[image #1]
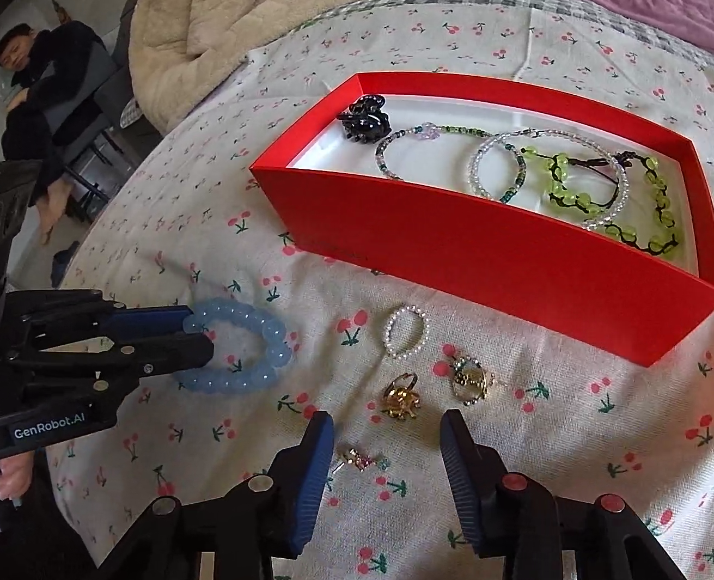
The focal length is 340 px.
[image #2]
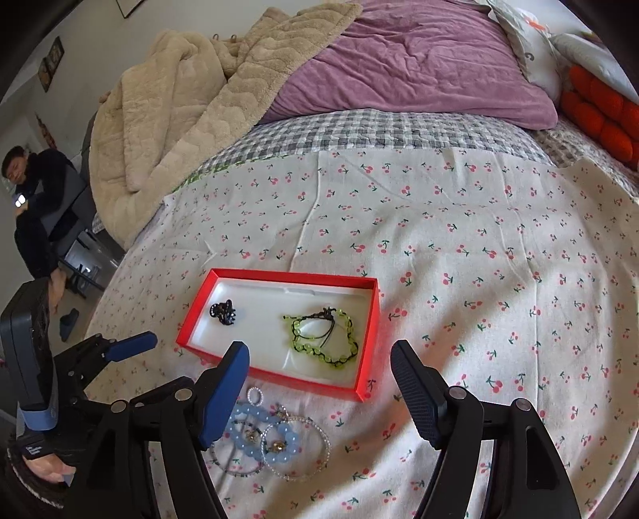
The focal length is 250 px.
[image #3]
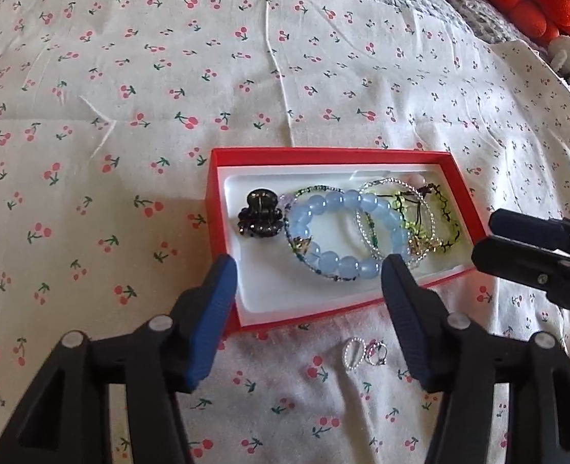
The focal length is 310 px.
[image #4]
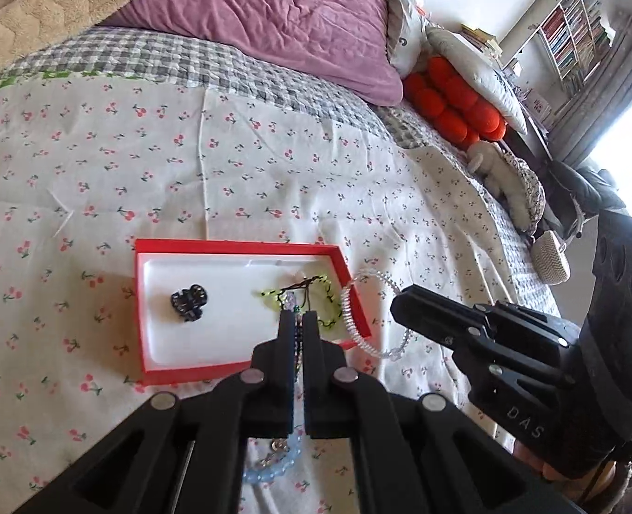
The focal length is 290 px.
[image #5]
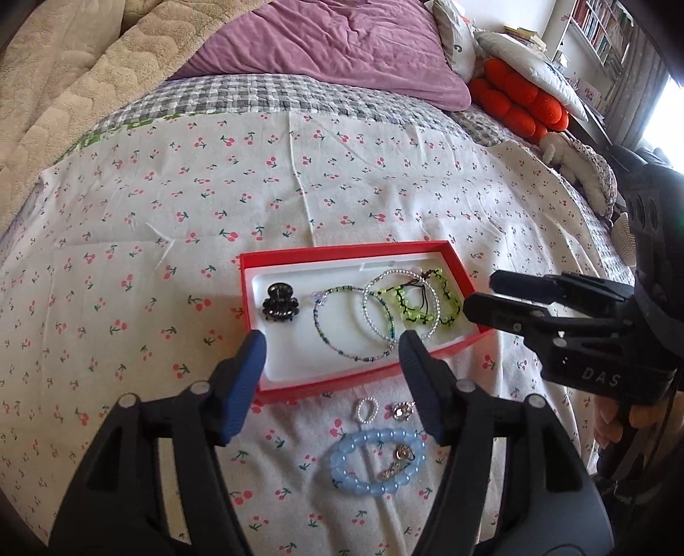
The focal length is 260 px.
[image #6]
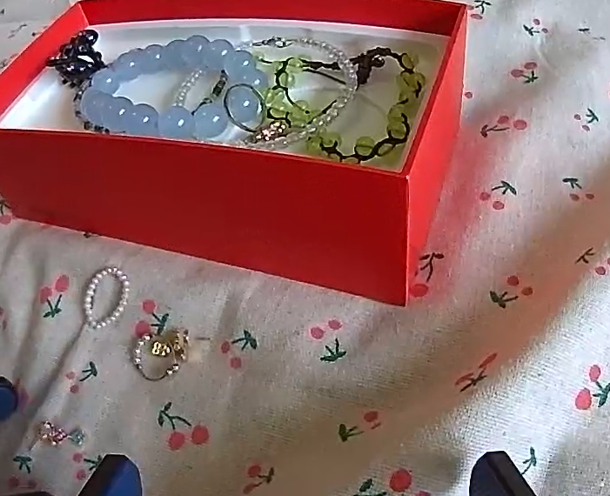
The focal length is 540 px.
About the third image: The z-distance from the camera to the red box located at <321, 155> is 18 centimeters.
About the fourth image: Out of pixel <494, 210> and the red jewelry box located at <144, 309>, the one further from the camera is pixel <494, 210>.
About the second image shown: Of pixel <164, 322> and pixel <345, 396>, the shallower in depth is pixel <345, 396>.
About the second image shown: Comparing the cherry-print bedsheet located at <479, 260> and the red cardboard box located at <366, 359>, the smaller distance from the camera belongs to the red cardboard box.
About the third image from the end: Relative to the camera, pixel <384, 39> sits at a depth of 64 centimeters.
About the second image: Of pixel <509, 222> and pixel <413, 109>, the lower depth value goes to pixel <509, 222>.
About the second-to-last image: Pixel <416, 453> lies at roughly 16 centimeters from the camera.
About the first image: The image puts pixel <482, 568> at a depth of 8 centimeters.
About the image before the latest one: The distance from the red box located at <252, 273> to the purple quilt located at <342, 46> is 58 centimeters.
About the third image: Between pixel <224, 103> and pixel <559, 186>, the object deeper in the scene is pixel <559, 186>.
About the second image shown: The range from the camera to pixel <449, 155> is 29 centimeters.
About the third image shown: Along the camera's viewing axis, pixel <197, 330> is 8 centimeters out.
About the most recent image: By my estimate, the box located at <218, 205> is 16 centimeters from the camera.
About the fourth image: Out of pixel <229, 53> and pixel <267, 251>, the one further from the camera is pixel <229, 53>.
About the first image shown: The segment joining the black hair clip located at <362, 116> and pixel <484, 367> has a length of 12 centimeters.
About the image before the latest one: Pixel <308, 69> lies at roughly 44 centimeters from the camera.
